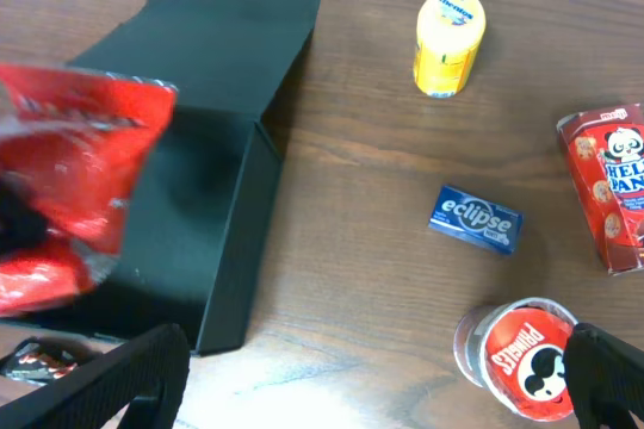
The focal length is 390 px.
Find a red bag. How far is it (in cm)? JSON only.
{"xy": [76, 137], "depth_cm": 19.9}
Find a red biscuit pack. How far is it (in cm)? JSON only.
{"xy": [642, 231], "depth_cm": 31.2}
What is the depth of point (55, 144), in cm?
19.6
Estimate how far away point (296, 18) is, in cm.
43.2
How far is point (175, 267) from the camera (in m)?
0.357
